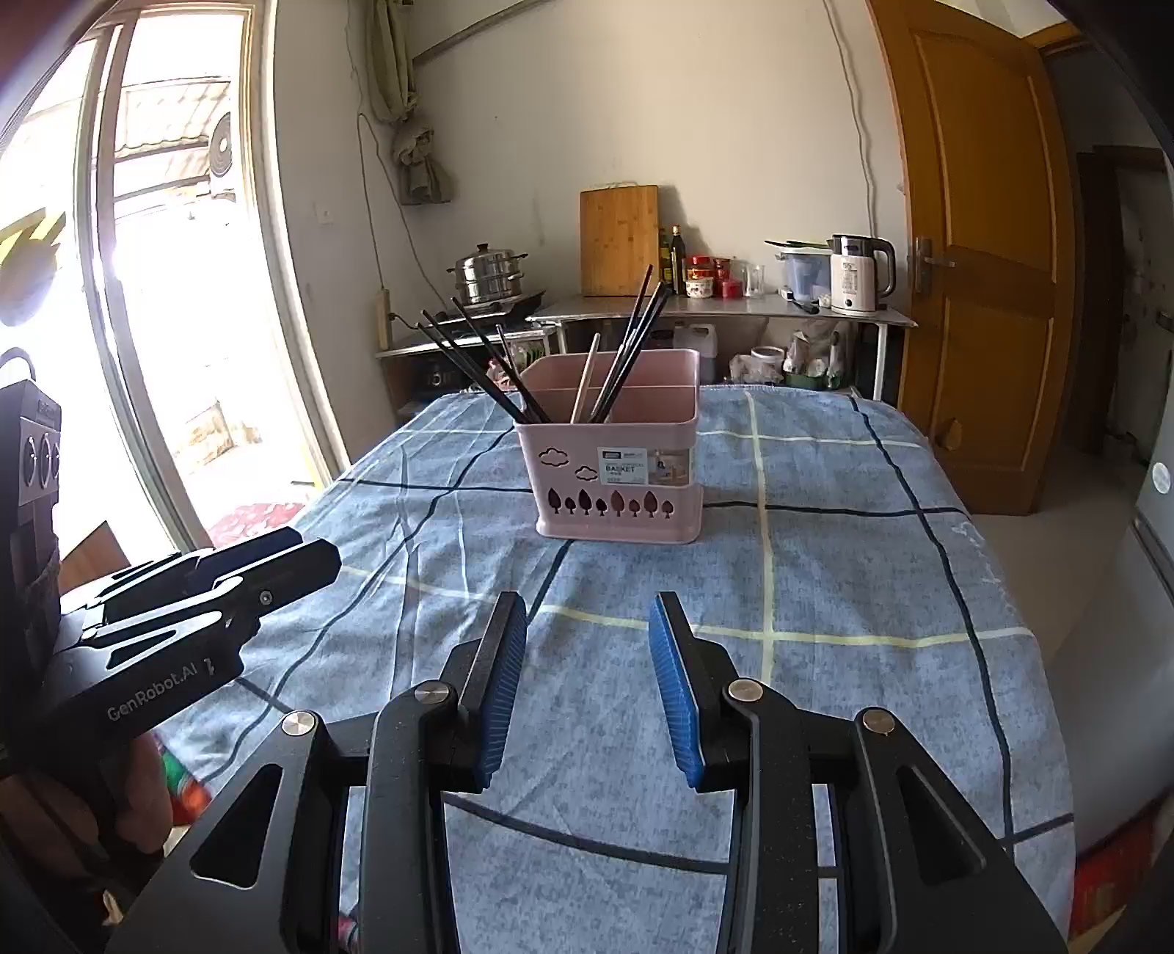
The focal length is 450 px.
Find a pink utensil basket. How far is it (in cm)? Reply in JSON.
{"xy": [621, 481], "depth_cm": 36.1}
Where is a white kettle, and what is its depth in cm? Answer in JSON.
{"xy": [853, 253], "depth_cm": 96.7}
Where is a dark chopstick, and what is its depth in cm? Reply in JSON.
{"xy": [532, 402], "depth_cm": 36.8}
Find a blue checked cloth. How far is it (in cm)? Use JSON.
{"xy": [825, 558], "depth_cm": 31.9}
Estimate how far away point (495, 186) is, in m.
1.534
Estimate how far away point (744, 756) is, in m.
0.066
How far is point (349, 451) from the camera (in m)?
1.513
